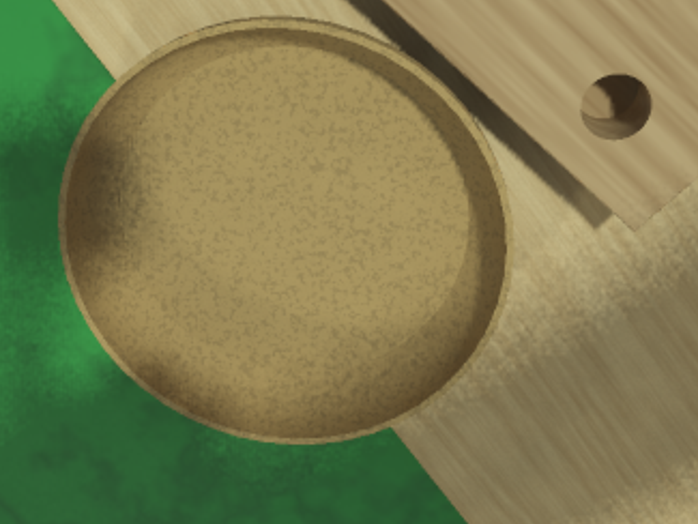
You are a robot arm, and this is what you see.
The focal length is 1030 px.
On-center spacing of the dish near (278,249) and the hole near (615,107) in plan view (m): 0.09
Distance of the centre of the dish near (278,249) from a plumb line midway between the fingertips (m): 0.03
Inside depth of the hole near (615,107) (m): 0.02
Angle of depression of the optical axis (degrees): 65
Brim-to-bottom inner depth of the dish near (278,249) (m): 0.02
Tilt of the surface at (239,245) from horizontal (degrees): 0
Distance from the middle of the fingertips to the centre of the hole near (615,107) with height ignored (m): 0.06
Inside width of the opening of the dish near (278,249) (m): 0.11
